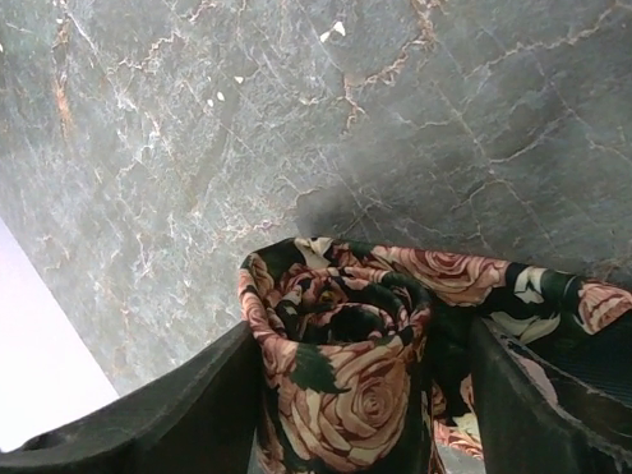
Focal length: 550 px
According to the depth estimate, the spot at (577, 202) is 0.110 metres from the camera.
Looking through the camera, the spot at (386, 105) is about 0.136 metres away.
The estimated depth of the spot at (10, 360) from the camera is 0.555 metres.
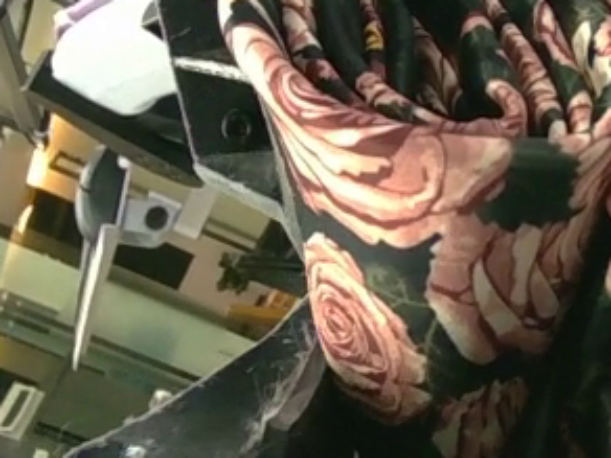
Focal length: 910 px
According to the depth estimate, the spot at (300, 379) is 0.097 metres from the camera.
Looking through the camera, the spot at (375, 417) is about 0.103 metres away.
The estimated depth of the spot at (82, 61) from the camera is 0.485 metres.
